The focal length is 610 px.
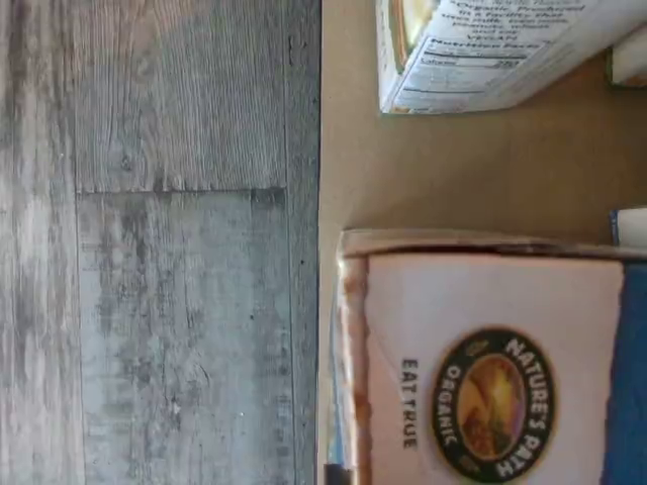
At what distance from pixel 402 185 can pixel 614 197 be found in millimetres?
101

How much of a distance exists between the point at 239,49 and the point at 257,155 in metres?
0.066

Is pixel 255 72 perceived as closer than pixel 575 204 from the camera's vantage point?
No

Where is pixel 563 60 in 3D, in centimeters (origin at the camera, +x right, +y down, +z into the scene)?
(7.6, -6.3, 20.1)

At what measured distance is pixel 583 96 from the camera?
295 millimetres

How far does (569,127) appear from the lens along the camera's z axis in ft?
0.967

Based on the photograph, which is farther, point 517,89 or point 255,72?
point 255,72

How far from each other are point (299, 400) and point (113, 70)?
0.236 meters

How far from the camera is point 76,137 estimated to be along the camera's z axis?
0.383 metres

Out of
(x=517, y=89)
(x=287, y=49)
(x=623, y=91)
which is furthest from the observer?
(x=287, y=49)

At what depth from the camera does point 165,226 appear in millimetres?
382

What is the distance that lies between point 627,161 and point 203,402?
0.277 meters

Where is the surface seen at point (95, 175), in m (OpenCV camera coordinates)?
(-0.148, -0.049, 0.383)

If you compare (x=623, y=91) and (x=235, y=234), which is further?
(x=235, y=234)

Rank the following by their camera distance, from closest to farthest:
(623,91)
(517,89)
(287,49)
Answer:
(517,89) → (623,91) → (287,49)

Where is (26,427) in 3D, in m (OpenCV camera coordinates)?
(-0.194, 0.111, 0.390)

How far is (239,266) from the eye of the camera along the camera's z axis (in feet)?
1.253

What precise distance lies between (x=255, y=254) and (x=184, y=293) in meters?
0.051

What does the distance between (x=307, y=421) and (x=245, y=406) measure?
0.041 metres

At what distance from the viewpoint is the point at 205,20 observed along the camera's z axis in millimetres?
378

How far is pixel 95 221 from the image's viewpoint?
0.384m

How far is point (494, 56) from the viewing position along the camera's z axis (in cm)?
19.0

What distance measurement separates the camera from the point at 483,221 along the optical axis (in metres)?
0.297
